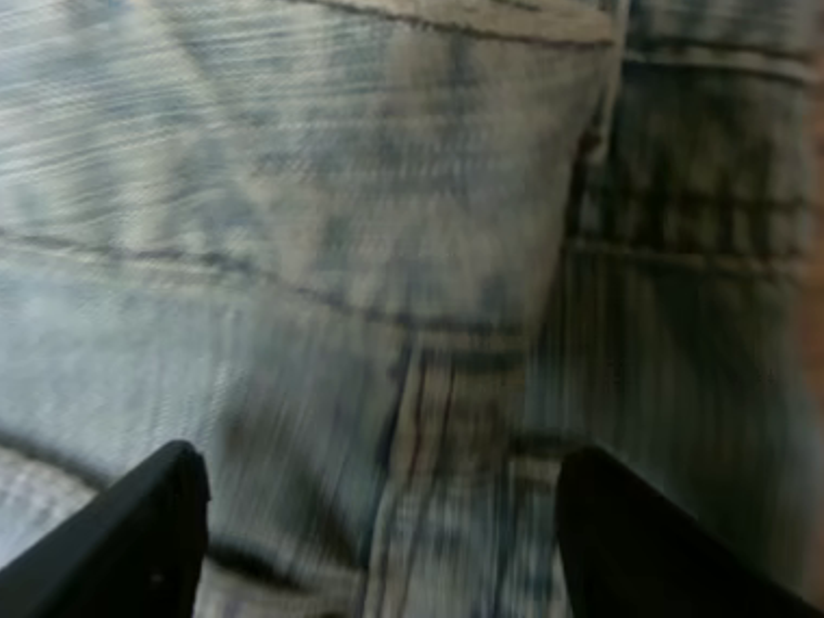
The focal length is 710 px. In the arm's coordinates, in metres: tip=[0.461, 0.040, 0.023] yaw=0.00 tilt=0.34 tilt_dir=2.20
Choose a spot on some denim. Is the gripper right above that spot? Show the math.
Denim: pixel (259, 148)
Going straight down, the gripper lands at: (407, 415)
Gap right in the picture: about -0.026 m
Gap up in the picture: about 0.043 m
Picture right, in the arm's axes = (cos(yaw), sin(yaw)) = (cos(0.00), sin(0.00)) = (1.000, 0.000)
Picture up, in the arm's axes = (-sin(yaw), cos(yaw)) = (0.000, 1.000)
Move = gap right * picture right + gap up * picture up = -0.026 * (1.000, 0.000) + 0.043 * (0.000, 1.000) = (-0.026, 0.043) m
New position = tip + move = (0.461, 0.040) + (-0.026, 0.043) = (0.435, 0.083) m
Length of the move = sqrt((-0.026)^2 + 0.043^2) = 0.050 m
Lined up (within 0.02 m)? 0.050 >= 0.02, so no
